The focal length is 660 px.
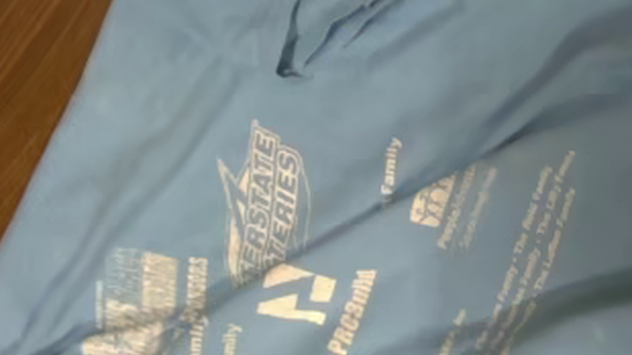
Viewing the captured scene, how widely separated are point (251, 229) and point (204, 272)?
4.4cm

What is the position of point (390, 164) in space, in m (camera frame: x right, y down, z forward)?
(0.043, -0.007, 0.375)

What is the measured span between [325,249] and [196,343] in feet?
0.347

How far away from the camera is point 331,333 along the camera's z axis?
400mm

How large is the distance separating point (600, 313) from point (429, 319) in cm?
9.6

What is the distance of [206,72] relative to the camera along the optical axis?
15.34 inches

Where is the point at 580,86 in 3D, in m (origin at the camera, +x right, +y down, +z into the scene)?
(0.139, -0.048, 0.338)

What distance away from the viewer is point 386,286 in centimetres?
38.5

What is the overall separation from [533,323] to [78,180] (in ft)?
0.952

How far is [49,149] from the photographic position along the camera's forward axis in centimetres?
42.6

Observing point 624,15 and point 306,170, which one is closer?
point 624,15

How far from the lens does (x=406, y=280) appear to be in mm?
381

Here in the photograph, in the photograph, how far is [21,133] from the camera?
17.49 inches

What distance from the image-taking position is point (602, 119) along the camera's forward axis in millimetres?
338

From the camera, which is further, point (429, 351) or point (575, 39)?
point (429, 351)

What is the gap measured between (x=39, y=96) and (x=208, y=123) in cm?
11.7

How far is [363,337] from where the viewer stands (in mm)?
394

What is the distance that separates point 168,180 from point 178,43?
8.5 cm

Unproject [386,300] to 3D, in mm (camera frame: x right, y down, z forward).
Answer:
(42, 73, 387)

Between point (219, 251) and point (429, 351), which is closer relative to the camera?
point (429, 351)

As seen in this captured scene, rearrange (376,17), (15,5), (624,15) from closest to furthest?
(624,15) < (376,17) < (15,5)

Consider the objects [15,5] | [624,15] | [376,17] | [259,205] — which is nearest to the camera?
[624,15]

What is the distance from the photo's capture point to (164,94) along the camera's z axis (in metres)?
0.397
